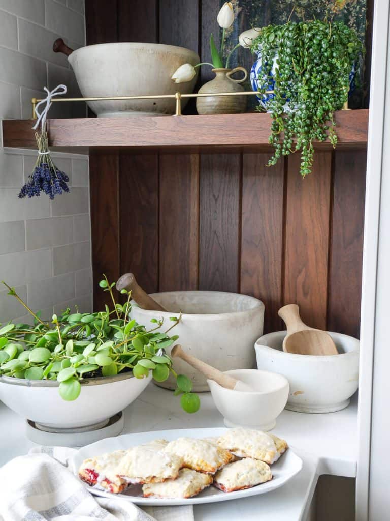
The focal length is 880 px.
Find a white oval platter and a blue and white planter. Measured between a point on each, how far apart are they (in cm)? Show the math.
White oval platter: at (206, 495), depth ≈ 131.7 cm
Blue and white planter: at (272, 82), depth ≈ 155.5 cm
Offset across the image ≈ 67.3 cm
Depth offset = 155.5 - 131.7 = 23.8 cm
Straight-line distance = sqrt(offset across the image^2 + depth offset^2) = sqrt(67.3^2 + 23.8^2) = 71.4 cm
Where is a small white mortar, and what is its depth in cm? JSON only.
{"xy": [313, 372], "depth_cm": 157.4}
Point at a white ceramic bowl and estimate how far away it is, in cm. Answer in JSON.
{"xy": [209, 329], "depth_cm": 164.6}
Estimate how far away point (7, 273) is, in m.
1.746
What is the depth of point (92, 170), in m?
2.009
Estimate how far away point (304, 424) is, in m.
1.573
